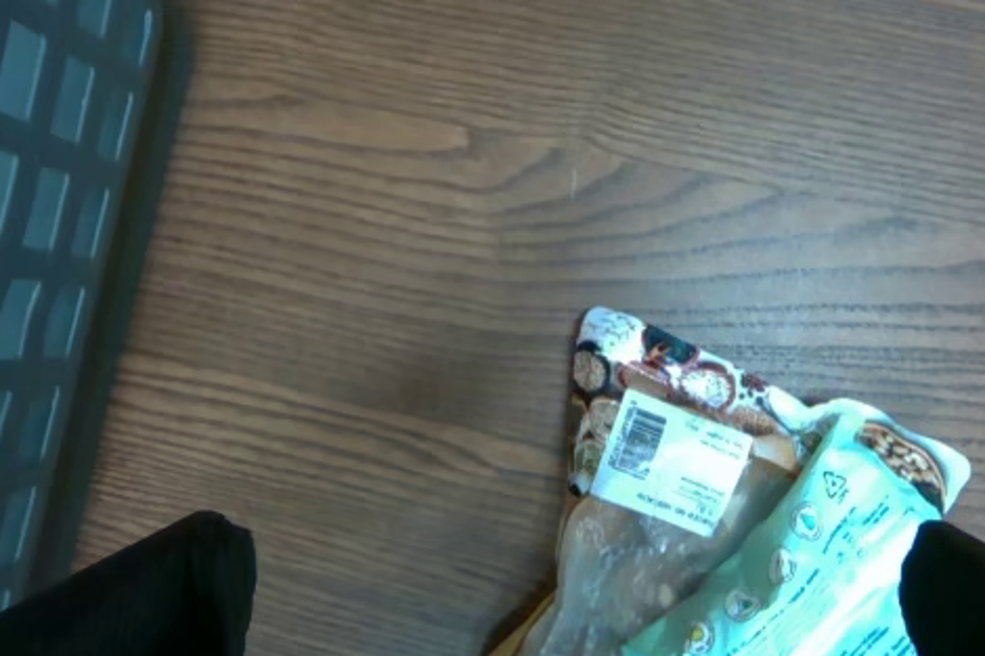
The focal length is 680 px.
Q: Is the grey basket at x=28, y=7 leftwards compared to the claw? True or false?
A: true
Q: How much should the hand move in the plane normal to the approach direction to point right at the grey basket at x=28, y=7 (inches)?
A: left by 6.0 inches, then up by 2.6 inches
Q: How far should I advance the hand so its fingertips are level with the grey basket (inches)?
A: 5.4 inches
